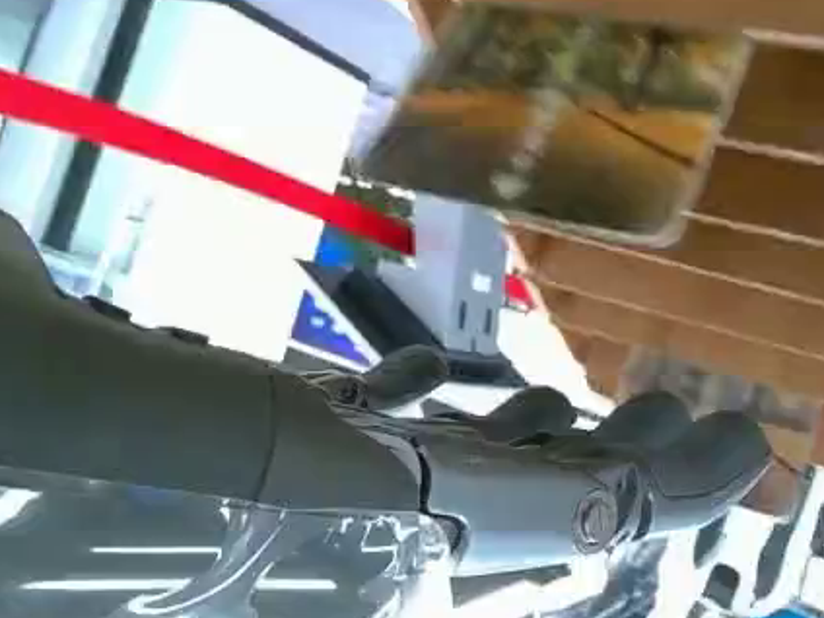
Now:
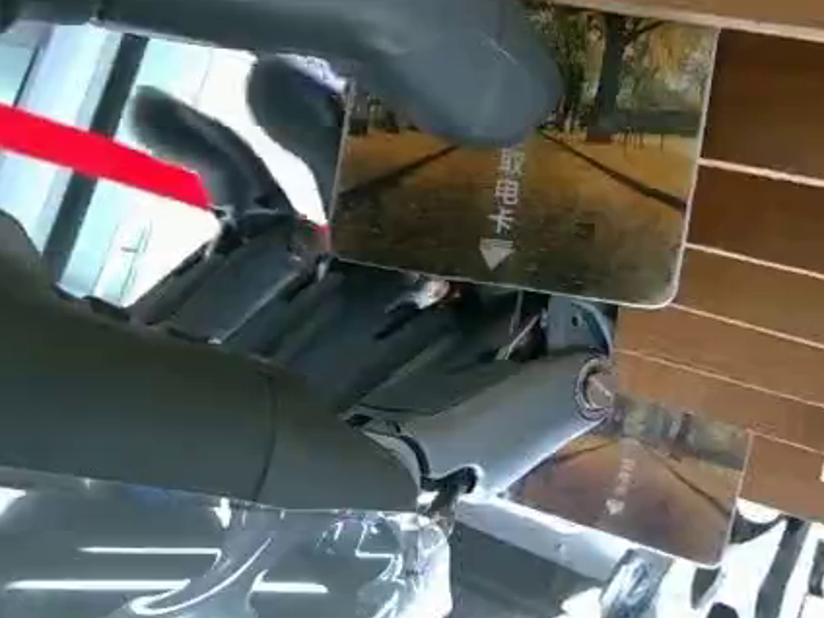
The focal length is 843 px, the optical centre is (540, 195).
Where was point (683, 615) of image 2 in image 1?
[686, 575]
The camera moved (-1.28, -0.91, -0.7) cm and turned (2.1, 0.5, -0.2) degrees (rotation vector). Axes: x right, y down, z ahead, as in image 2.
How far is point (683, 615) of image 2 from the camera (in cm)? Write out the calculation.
Same point in image 1: (686, 575)
Lens distortion: small
With the camera's turn undone = (686, 575) rotated by (-2.1, -0.5, 0.2) degrees = (680, 613)
Shift in x = 680 − 683 = -3 px, too small to triangulate
Depth by eye ≈ 187.9 cm
